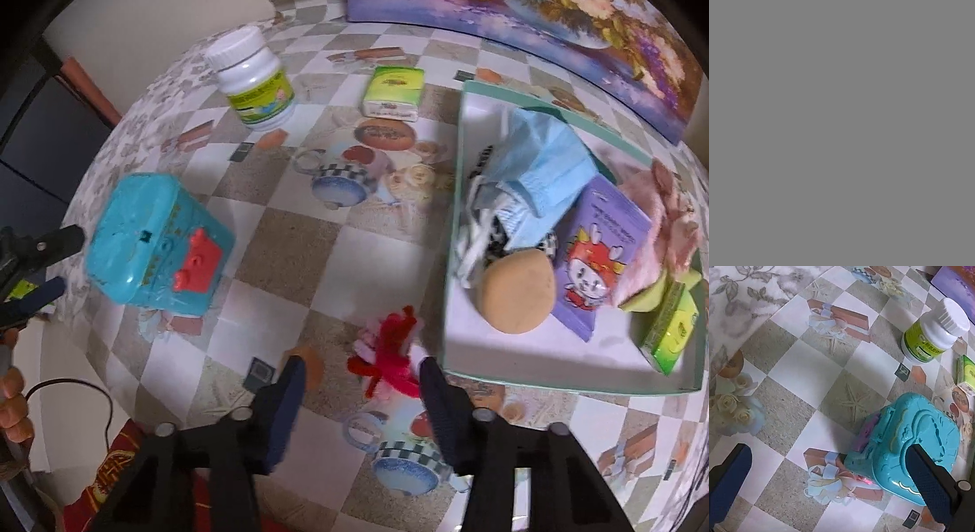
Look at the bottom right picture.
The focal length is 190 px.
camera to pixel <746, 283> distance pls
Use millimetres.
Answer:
approximately 219 mm
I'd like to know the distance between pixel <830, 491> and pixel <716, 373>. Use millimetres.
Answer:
approximately 180 mm
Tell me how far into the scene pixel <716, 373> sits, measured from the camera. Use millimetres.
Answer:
approximately 177 mm
